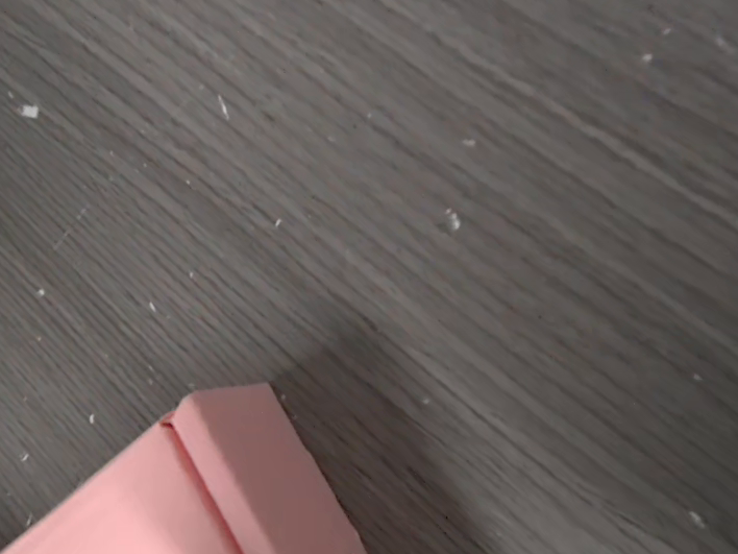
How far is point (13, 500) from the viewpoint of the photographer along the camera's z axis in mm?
183

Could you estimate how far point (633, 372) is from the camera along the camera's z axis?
140 millimetres

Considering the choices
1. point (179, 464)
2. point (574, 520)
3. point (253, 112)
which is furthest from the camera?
point (253, 112)

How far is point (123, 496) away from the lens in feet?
0.41

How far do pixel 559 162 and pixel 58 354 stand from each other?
5.20 inches

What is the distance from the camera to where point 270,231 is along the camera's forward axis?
0.16 m

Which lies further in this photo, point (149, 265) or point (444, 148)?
point (149, 265)

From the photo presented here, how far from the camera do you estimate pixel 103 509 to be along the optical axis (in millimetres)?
126

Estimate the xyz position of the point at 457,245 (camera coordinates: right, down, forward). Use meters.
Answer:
(0.017, -0.006, 0.151)

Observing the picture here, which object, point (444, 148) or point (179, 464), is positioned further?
point (444, 148)

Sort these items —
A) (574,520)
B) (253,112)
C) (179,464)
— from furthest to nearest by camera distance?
(253,112)
(574,520)
(179,464)

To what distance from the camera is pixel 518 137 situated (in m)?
0.15

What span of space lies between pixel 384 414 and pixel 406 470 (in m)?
0.01

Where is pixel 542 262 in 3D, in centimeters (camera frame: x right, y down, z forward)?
(3.3, -0.2, 14.6)

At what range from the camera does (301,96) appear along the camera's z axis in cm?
16.1

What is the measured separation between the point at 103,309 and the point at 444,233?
0.09 metres

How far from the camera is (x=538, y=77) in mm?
147

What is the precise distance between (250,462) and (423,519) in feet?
0.14

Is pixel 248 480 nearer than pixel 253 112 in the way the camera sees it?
Yes

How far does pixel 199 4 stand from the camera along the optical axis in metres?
0.17

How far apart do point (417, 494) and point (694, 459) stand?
53 mm

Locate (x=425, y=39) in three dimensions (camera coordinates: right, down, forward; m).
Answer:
(0.011, -0.047, 0.154)

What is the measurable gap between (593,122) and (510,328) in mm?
40
